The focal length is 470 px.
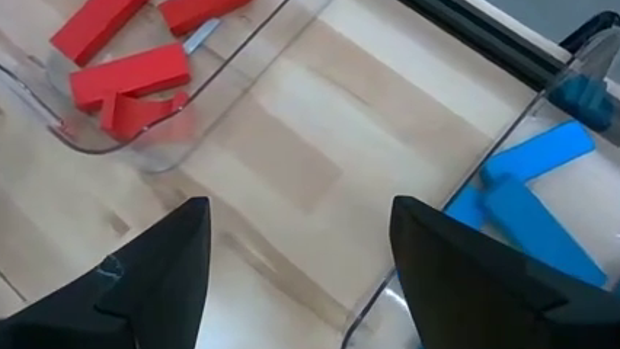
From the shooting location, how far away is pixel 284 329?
329mm

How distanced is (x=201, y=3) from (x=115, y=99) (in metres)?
0.101

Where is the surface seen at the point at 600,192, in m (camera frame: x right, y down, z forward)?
(0.203, 0.012, 0.352)

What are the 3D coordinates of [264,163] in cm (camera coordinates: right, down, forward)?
(-3.5, -0.9, 35.3)

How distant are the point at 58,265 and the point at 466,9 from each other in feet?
1.179

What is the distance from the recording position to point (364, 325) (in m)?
0.331

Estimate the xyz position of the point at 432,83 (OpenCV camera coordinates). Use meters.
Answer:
(0.094, -0.070, 0.369)

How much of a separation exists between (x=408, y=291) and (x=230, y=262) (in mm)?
250

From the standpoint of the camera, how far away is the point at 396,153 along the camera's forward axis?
0.357m

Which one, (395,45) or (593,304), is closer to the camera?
(593,304)

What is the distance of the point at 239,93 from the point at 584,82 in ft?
0.805

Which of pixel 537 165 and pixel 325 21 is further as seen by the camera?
pixel 325 21

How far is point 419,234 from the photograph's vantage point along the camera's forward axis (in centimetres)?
9.5

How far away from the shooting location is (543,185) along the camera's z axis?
35.2 centimetres

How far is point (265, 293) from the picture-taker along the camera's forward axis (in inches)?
13.14

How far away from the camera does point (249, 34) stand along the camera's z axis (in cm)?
37.4

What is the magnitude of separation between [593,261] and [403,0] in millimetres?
229

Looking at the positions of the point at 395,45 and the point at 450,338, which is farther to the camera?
the point at 395,45

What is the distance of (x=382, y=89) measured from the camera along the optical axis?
36.7 centimetres

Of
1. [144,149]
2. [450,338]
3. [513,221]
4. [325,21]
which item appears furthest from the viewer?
[325,21]

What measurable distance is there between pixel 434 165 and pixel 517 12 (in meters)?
1.163

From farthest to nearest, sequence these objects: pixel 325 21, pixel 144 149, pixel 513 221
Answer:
pixel 325 21
pixel 144 149
pixel 513 221

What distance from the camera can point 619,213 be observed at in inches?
13.77
